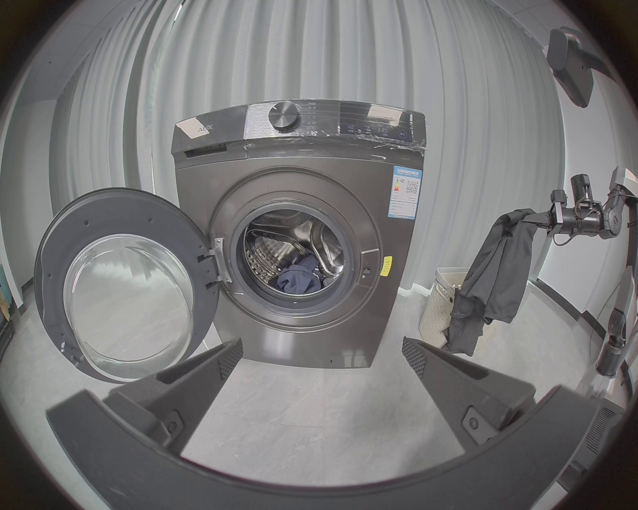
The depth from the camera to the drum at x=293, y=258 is 74.2 cm.
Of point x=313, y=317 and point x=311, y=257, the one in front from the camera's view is point x=313, y=317.
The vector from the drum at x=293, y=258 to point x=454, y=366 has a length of 70.8 cm.
